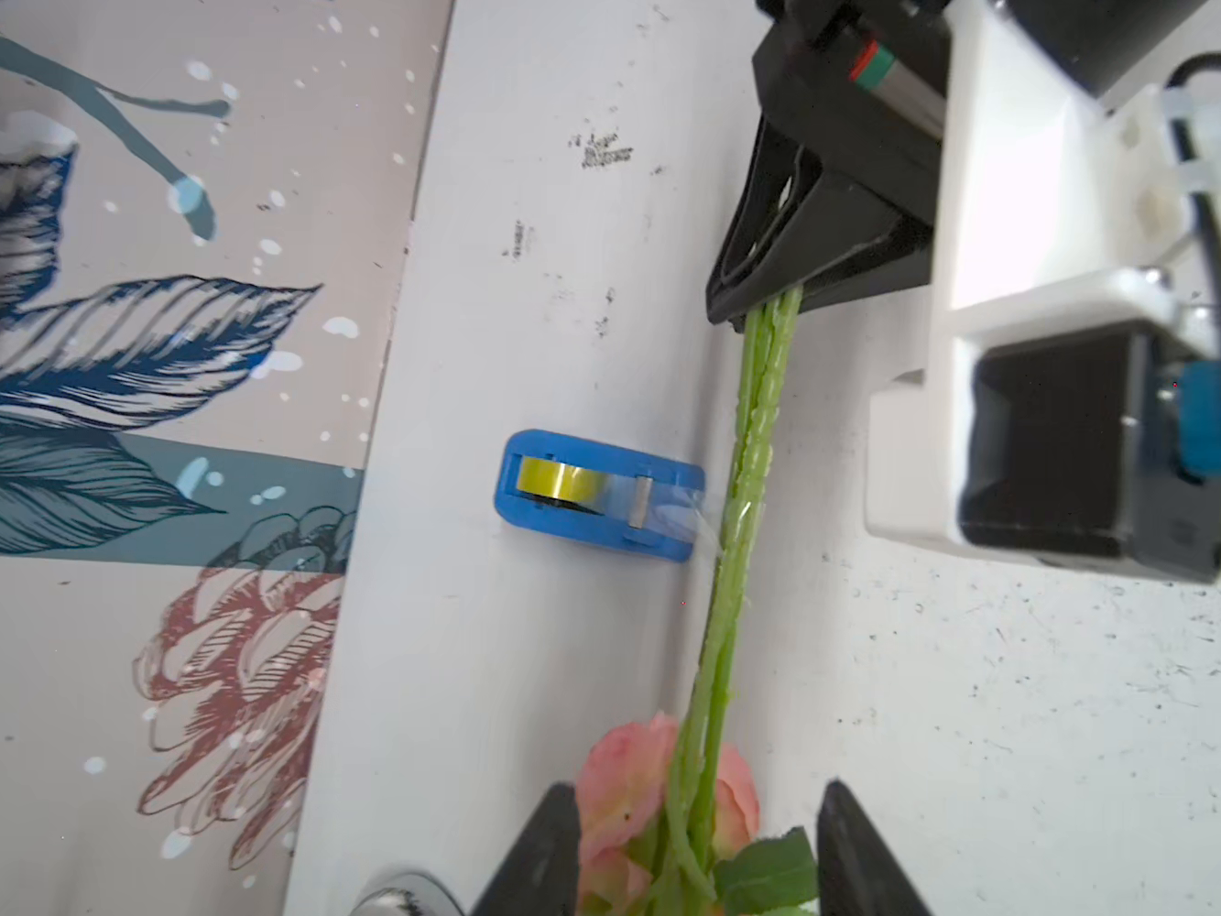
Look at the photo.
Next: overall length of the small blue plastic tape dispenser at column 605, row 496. about 122 mm
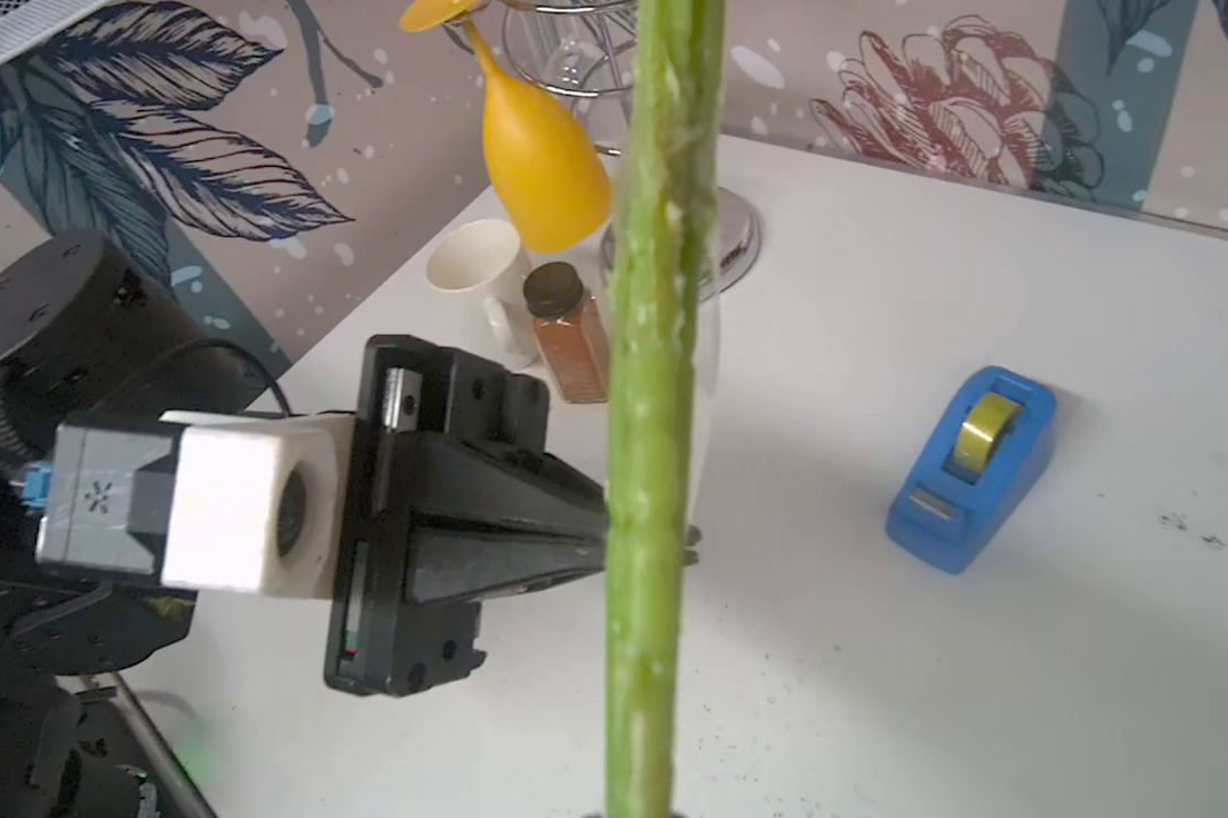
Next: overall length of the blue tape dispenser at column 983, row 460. about 123 mm
